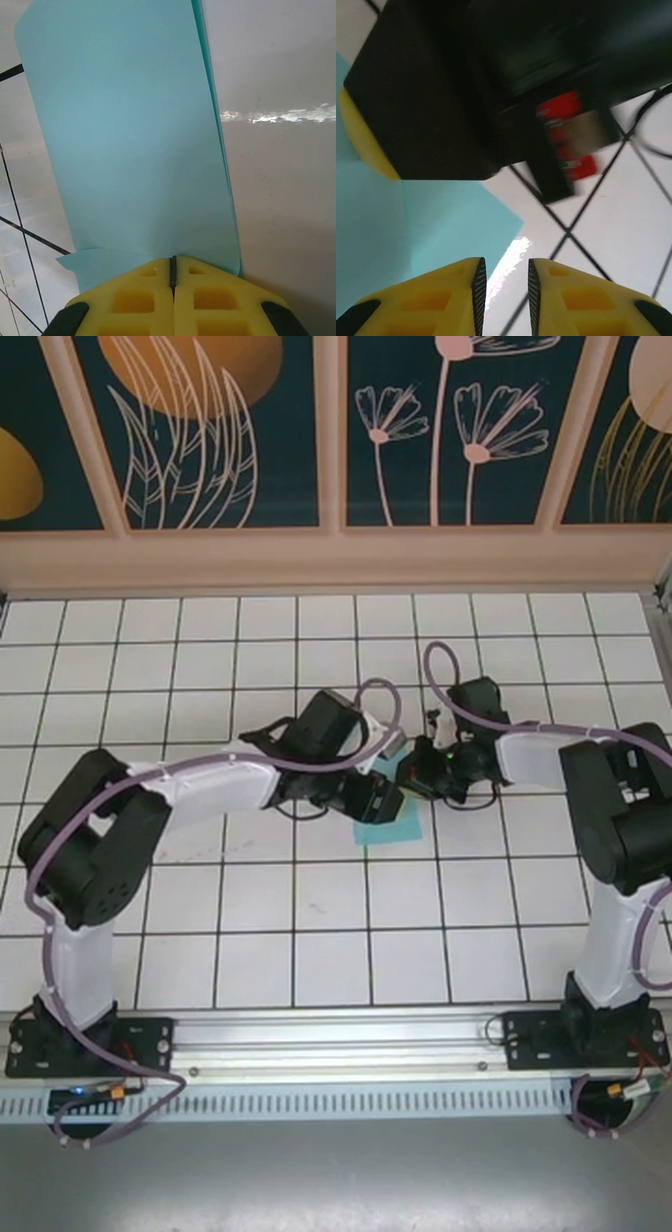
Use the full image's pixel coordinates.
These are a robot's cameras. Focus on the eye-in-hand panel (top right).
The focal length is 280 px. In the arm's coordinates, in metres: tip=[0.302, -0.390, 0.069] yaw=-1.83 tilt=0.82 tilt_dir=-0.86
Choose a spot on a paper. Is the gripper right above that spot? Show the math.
Paper: pixel (351, 231)
Going straight down, the gripper lands at: (451, 254)
Error right in the image ≈ -0.046 m
Error up in the image ≈ 0.012 m
Image right, in the arm's axes = (cos(yaw), sin(yaw)) = (cos(-1.83), sin(-1.83)) = (-0.256, -0.967)
Image up, in the arm's axes = (-sin(yaw), cos(yaw)) = (0.967, -0.256)
Move = error right × image right + error up × image up = -0.046 × (-0.256, -0.967) + 0.012 × (0.967, -0.256) = (0.023, 0.041) m
Target = tip + move = (0.302, -0.390) + (0.023, 0.041) = (0.325, -0.349) m
Distance to move = √(0.023² + 0.041²) = 0.047 m
Lined up (within 0.02 m)? 0.047 ≥ 0.02, so no
